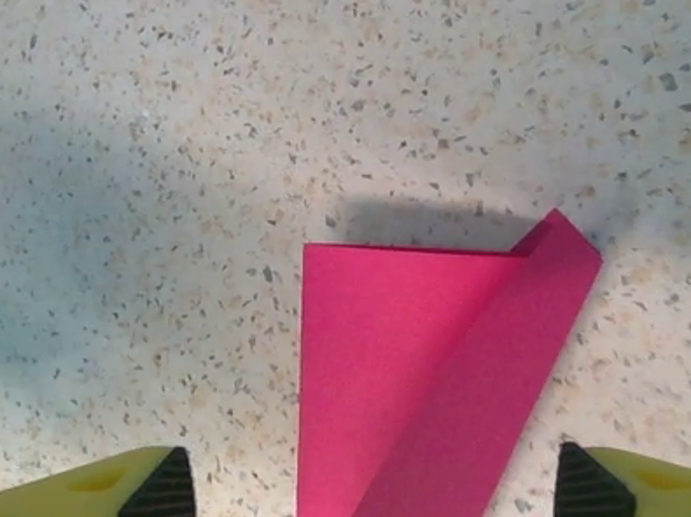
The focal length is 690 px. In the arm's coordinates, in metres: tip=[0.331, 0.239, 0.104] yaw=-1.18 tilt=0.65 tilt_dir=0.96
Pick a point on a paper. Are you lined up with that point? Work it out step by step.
Paper: at (431, 346)
Where the gripper would land if it went straight down: (499, 393)
Offset right in the picture: about -0.018 m
Offset up in the picture: about 0.009 m
Picture right, in the arm's axes = (cos(yaw), sin(yaw)) = (cos(-1.18), sin(-1.18)) = (0.381, -0.925)
Picture up, in the arm's axes = (-sin(yaw), cos(yaw)) = (0.925, 0.381)
Move = offset right * picture right + offset up * picture up = -0.018 * (0.381, -0.925) + 0.009 * (0.925, 0.381) = (0.001, 0.020) m
Goal = tip + move = (0.331, 0.239) + (0.001, 0.020) = (0.332, 0.259) m
Distance to move = sqrt(0.001^2 + 0.020^2) = 0.02002 m
Lined up (within 0.02 m)? 0.02002 >= 0.02, so no
